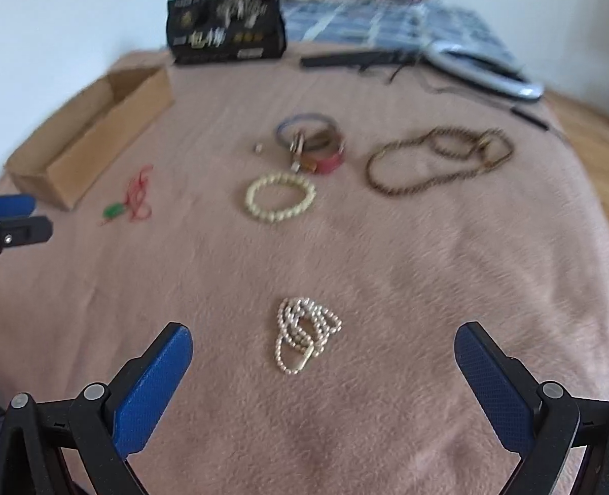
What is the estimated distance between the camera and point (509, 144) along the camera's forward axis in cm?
32.3

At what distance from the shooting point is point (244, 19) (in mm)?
450

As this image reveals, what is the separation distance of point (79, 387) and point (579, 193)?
1.860 ft

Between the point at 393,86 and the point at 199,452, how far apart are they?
0.504m

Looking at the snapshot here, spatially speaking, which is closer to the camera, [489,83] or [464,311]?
[464,311]

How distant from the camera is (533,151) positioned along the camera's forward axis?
31.9 cm

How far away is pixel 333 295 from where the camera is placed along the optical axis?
0.744ft

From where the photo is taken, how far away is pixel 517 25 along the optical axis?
100.1 centimetres

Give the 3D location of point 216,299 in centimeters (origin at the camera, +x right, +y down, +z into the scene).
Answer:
(-6.7, 4.0, 23.0)

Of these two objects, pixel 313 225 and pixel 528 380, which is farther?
pixel 313 225

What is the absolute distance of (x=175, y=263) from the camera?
25.1cm

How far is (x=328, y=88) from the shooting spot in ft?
1.378

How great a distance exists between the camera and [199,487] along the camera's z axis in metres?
0.150

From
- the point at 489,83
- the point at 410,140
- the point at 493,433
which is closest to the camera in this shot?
the point at 493,433

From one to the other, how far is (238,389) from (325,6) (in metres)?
1.167

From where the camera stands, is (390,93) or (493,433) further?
(390,93)

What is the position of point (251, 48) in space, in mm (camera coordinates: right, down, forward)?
(-103, -365, 488)

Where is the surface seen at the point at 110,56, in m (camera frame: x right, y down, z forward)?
(-0.509, -0.478, 0.574)

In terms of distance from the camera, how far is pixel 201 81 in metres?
0.472

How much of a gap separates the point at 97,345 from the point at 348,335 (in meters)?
0.203

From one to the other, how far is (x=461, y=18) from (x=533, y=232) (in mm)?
1175

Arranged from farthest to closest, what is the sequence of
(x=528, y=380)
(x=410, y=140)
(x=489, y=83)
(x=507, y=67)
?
(x=507, y=67)
(x=489, y=83)
(x=410, y=140)
(x=528, y=380)

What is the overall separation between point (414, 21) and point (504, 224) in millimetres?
870
